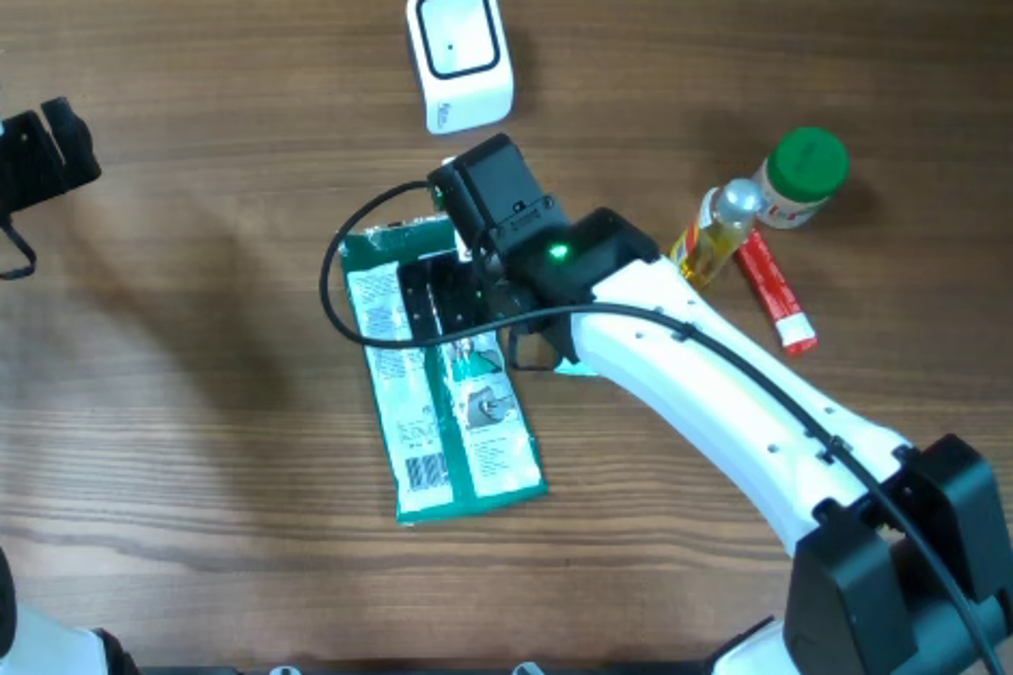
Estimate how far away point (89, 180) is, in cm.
77.8
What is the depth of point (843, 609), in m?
0.414
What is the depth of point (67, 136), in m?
0.766
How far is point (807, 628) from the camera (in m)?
0.457
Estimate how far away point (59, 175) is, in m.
0.756
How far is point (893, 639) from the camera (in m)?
0.428
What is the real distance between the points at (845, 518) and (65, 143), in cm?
60.7
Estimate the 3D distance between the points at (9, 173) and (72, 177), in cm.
6.7
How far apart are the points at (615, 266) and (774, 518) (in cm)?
16.2
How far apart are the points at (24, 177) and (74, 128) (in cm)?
5.6
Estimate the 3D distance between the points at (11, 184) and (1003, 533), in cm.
64.3
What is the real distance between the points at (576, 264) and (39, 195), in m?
0.429
